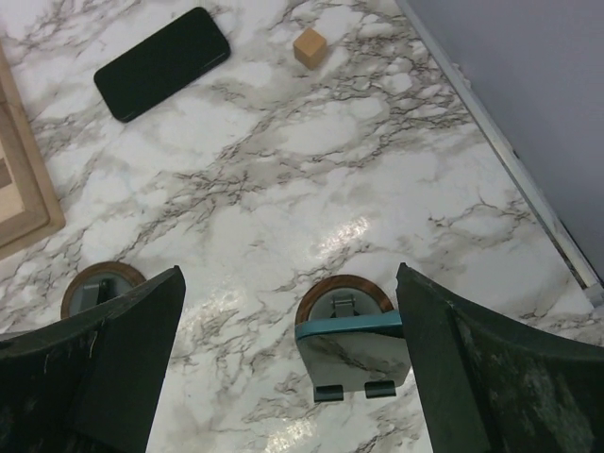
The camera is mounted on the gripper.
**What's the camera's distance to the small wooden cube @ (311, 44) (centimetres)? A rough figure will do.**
approx. 37 centimetres

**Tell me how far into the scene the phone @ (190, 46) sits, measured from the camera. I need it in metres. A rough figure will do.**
approx. 0.40 metres

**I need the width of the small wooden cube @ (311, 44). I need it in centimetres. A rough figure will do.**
approx. 3 centimetres

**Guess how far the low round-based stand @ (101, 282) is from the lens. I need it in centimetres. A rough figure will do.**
approx. 35 centimetres

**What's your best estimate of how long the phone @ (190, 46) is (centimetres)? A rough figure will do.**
approx. 15 centimetres

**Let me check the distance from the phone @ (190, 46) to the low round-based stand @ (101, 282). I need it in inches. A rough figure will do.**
approx. 10 inches

